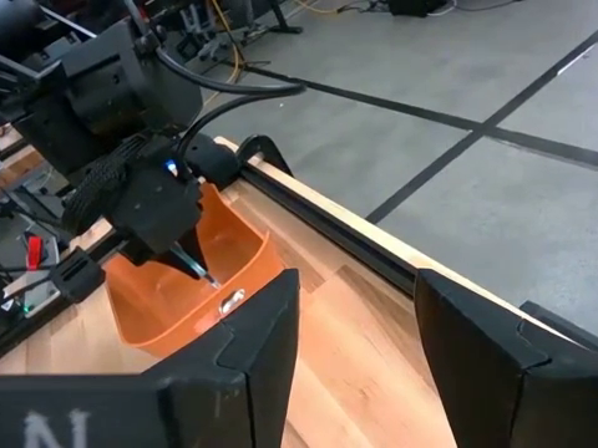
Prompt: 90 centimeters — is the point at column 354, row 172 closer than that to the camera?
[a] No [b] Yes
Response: [a]

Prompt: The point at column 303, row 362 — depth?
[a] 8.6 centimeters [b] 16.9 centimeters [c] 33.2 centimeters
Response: [c]

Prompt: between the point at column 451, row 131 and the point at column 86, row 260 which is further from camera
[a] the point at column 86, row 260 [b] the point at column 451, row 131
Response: [b]

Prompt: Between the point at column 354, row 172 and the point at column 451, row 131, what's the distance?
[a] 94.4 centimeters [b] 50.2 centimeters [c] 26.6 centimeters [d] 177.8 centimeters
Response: [b]

